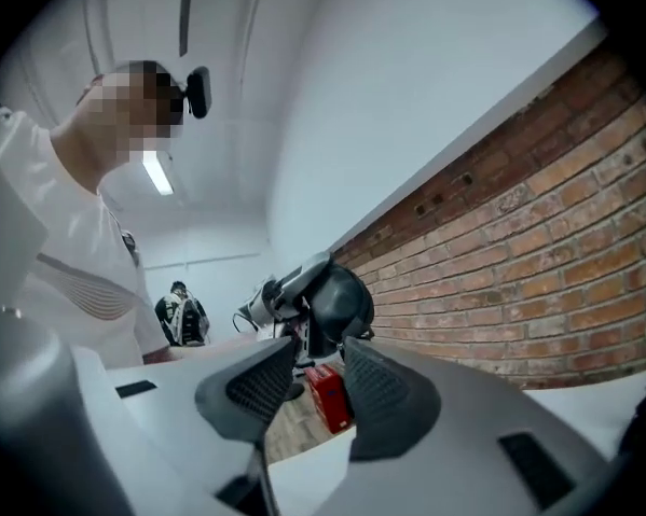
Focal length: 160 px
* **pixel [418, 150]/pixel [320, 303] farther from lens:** Pixel [418, 150].
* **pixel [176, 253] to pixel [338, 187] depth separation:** 1351 mm.
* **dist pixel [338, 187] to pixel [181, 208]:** 3032 mm.
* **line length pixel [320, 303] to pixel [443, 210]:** 524 mm.
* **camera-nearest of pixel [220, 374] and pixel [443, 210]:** Pixel [220, 374].
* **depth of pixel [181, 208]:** 2265 mm.
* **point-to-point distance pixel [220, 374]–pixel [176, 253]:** 3096 mm.
